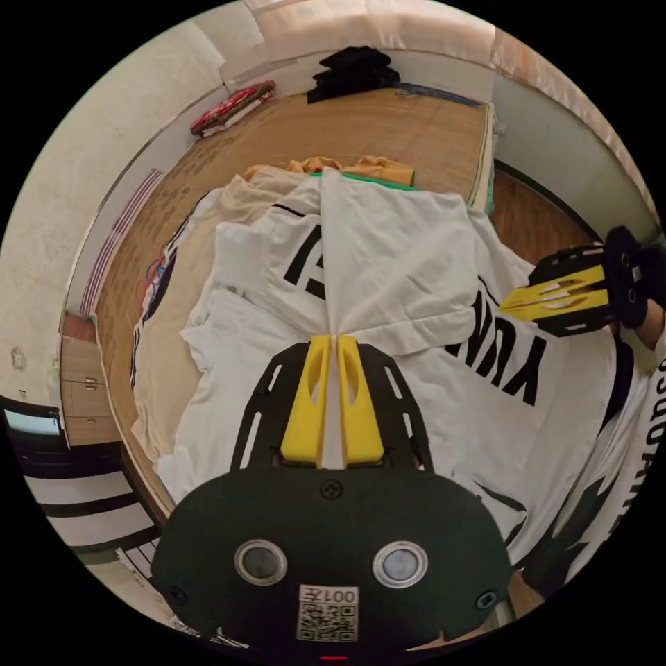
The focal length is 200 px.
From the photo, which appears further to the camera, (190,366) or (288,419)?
(190,366)

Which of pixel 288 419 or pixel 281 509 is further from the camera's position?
pixel 288 419

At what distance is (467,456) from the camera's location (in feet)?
0.53

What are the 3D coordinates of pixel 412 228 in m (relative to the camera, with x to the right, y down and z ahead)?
(0.090, -0.131, 0.203)

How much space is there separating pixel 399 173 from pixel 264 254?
273 millimetres

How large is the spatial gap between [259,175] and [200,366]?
0.35 meters

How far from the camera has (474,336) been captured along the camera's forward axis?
0.17 metres

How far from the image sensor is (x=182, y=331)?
0.24 metres

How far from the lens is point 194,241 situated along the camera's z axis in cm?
28.4

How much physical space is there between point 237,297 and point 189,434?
18.6cm

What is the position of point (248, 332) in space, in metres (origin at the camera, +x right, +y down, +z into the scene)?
(-0.107, -0.006, 0.220)

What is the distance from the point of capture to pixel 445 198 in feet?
0.65

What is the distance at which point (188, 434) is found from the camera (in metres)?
0.19

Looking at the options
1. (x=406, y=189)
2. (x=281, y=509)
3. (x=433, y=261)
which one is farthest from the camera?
(x=406, y=189)

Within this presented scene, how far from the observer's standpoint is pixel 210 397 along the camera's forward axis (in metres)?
0.22

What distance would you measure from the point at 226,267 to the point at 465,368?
29.8 centimetres

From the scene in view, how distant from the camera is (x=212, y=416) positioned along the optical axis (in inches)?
8.29

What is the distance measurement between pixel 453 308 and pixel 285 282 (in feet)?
0.61

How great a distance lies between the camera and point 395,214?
0.680ft

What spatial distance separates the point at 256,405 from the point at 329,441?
135 mm

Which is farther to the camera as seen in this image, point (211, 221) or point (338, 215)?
point (211, 221)

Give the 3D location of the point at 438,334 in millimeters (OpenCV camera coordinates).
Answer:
(100, -4, 179)

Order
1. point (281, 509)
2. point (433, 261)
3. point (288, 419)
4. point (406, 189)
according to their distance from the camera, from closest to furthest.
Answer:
point (281, 509), point (288, 419), point (433, 261), point (406, 189)
